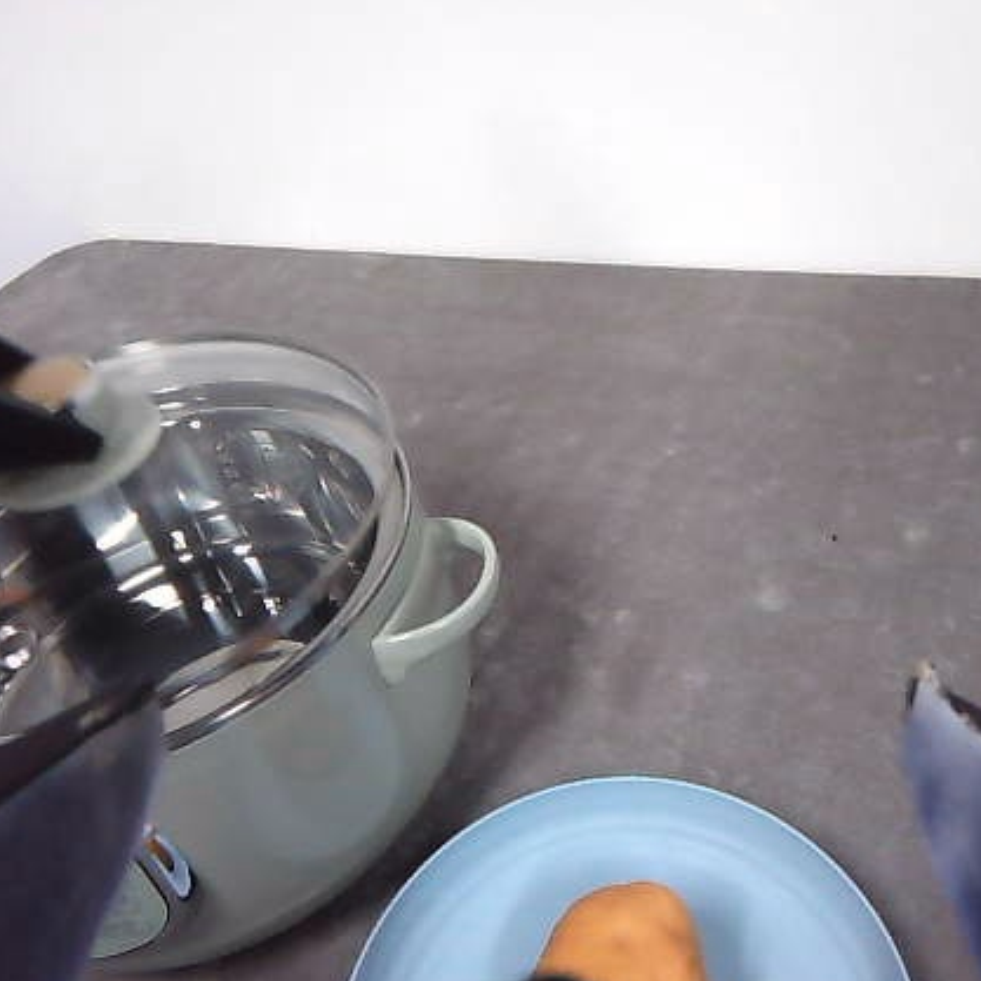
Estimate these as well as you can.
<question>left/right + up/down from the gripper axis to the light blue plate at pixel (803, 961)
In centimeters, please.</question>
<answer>The sideways and vertical offset from the gripper's axis to the light blue plate at pixel (803, 961) is 9.8cm to the right and 22.7cm down.</answer>
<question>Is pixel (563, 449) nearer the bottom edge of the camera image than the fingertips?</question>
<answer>No.</answer>
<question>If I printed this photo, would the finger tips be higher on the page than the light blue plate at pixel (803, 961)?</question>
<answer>Yes.</answer>
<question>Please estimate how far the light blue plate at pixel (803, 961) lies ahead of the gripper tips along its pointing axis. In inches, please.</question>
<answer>Measured along the approach axis, the fingertips are short of the light blue plate at pixel (803, 961) by 7.4in.</answer>
